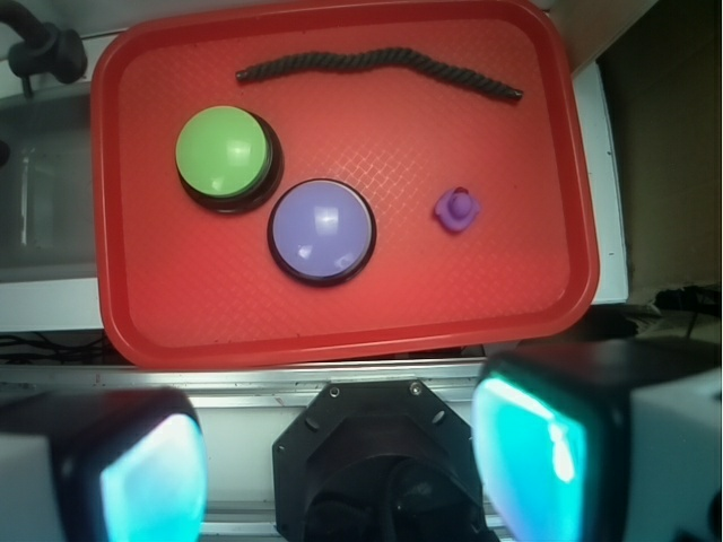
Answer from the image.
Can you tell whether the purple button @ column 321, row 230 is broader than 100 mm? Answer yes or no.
No.
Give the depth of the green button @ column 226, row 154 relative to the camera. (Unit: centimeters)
Approx. 28.2 cm.
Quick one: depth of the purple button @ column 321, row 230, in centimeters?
Approx. 28.3 cm.
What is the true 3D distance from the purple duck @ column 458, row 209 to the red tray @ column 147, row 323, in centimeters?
Approx. 27.1 cm.
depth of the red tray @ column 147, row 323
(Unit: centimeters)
Approx. 30.8 cm.
